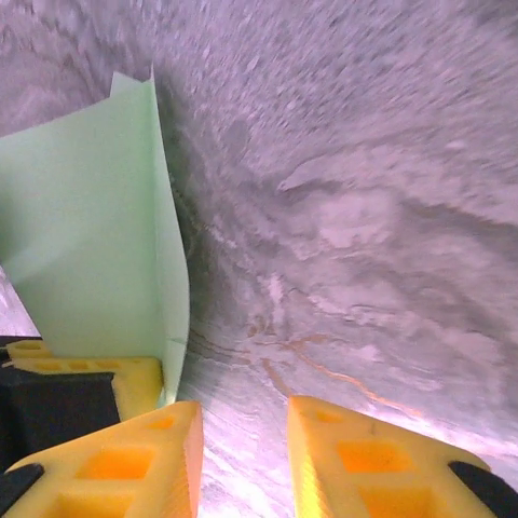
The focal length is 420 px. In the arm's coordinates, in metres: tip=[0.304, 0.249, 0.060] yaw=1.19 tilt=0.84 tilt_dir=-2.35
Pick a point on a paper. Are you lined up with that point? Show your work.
Paper: at (68, 196)
Going straight down, the gripper lands at: (351, 362)
Error right in the picture ≈ -0.100 m
Error up in the picture ≈ 0.050 m
Picture right, in the arm's axes = (cos(yaw), sin(yaw)) = (cos(1.19), sin(1.19)) = (0.372, 0.928)
Picture up, in the arm's axes = (-sin(yaw), cos(yaw)) = (-0.928, 0.372)
Move = error right × picture right + error up × picture up = -0.100 × (0.372, 0.928) + 0.050 × (-0.928, 0.372) = (-0.084, -0.074) m
New position = tip + move = (0.304, 0.249) + (-0.084, -0.074) = (0.220, 0.175) m
Distance to move = √((-0.084)² + (-0.074)²) = 0.112 m
Lined up (within 0.02 m)? 0.112 ≥ 0.02, so no
